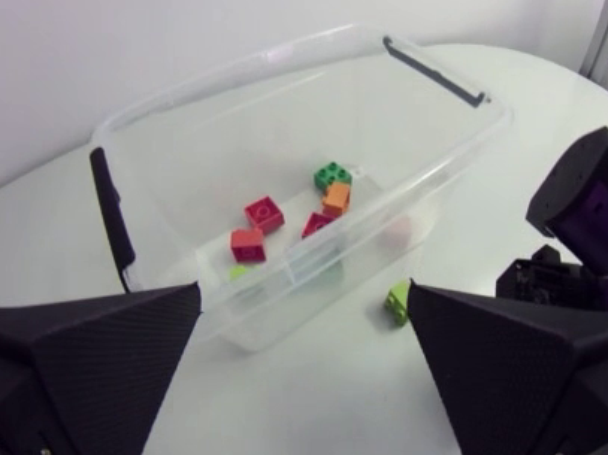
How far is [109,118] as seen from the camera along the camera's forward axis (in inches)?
8.73

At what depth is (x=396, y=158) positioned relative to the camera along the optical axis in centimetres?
36.3

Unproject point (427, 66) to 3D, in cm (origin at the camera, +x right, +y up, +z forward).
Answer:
(11.3, 14.4, 26.6)

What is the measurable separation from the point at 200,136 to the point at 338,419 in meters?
0.28

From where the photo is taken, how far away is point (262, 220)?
0.36 meters

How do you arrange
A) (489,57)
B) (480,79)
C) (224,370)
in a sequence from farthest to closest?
1. (489,57)
2. (480,79)
3. (224,370)

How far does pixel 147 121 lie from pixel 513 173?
1.475 ft

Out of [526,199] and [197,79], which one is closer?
[197,79]

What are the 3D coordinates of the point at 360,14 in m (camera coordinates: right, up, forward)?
(0.105, 0.387, 0.522)

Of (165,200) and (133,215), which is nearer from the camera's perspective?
(133,215)

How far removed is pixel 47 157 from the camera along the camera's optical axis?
46.9 centimetres

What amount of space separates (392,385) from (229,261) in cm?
20.6

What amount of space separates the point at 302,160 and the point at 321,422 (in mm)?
269

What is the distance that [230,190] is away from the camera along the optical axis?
1.107 feet

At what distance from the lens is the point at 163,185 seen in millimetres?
284

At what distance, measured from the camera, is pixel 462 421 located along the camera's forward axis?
71 millimetres

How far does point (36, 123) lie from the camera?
41.2 cm

